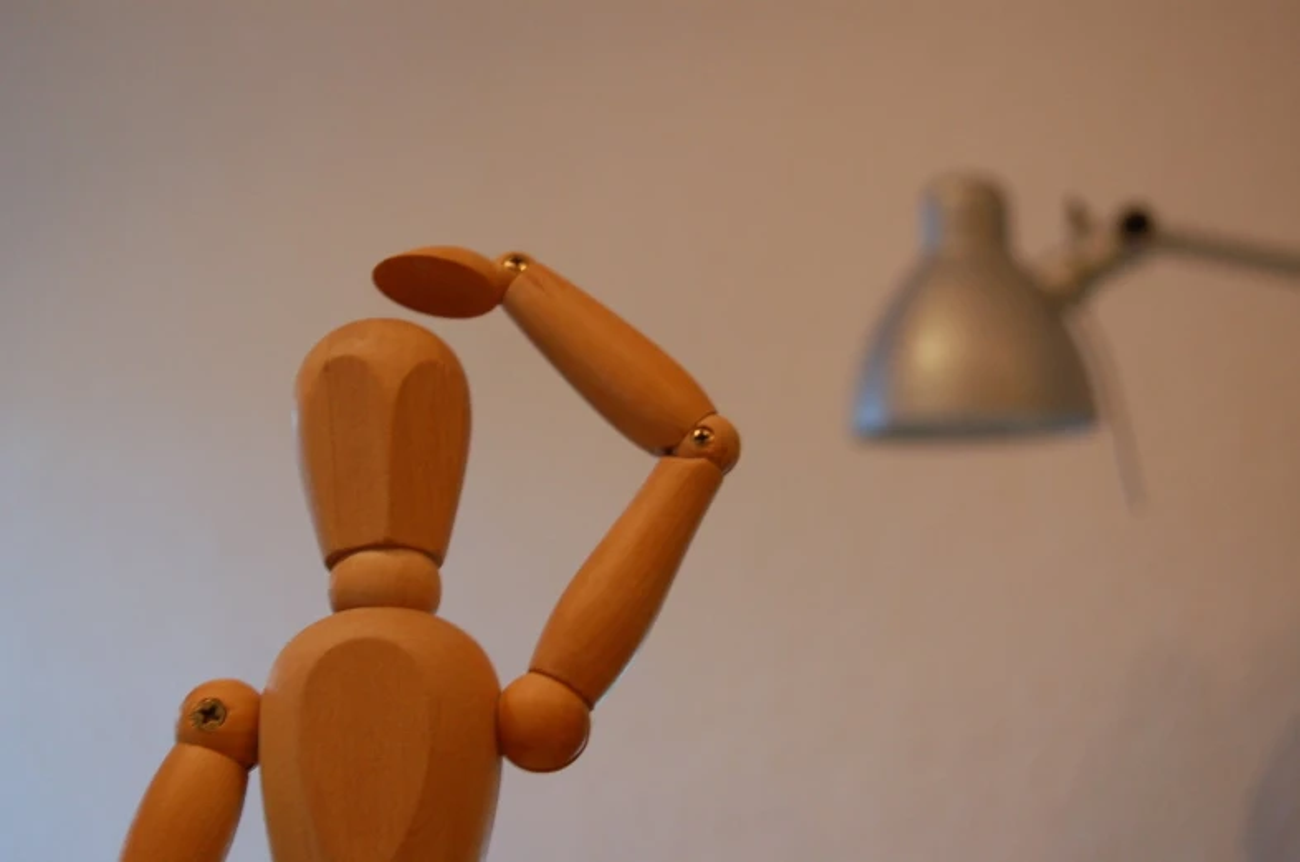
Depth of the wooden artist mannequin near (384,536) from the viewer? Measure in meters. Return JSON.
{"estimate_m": 0.331}

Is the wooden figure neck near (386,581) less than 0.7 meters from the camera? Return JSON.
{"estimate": true}

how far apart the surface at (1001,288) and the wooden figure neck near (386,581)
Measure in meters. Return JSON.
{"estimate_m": 0.123}

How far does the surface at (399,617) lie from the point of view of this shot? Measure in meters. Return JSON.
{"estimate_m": 0.325}

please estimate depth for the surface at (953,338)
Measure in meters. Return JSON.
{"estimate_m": 0.323}

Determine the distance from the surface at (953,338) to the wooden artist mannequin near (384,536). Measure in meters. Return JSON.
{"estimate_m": 0.108}

